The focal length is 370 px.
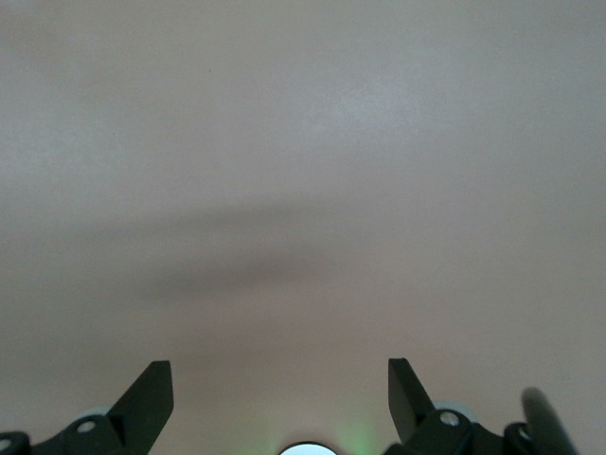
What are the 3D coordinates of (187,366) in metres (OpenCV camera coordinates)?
(-0.221, 0.257, 0.681)

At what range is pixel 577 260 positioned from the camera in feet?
2.045

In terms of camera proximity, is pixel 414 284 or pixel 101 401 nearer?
pixel 414 284

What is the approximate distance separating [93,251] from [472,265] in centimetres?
66.2

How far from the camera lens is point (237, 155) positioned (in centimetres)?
59.9

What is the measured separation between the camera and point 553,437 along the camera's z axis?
9.3 centimetres

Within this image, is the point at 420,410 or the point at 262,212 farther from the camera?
the point at 262,212

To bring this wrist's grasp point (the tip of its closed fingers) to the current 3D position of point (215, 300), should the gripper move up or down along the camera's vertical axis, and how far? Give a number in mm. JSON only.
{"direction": "down", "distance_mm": 69}

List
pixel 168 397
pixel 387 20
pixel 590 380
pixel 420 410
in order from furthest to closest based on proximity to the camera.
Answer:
pixel 590 380
pixel 387 20
pixel 168 397
pixel 420 410

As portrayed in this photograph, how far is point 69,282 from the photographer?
2.133 feet

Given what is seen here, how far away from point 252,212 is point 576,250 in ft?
1.823

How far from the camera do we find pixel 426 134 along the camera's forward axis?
0.586 m

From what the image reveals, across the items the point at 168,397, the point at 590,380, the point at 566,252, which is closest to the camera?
the point at 168,397

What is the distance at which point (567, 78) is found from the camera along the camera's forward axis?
0.563 meters

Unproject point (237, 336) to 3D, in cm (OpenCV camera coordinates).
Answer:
(-12.4, 19.5, 66.7)

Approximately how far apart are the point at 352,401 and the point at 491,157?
50.1 centimetres

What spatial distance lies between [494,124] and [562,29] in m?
0.163

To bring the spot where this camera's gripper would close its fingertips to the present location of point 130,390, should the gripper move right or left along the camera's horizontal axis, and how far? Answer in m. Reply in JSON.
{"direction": "left", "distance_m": 0.050}

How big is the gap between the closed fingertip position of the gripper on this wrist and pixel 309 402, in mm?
594

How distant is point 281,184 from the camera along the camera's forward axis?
1.994ft

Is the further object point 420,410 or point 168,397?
point 168,397

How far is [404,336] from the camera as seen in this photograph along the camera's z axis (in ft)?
2.167

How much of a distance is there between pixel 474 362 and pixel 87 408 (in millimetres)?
742

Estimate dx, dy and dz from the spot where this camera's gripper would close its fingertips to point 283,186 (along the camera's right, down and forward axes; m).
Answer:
(-0.025, -0.130, 0.445)

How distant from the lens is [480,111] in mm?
577

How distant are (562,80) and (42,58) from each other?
817 mm

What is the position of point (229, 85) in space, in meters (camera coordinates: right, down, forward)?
(-0.120, -0.226, 0.577)
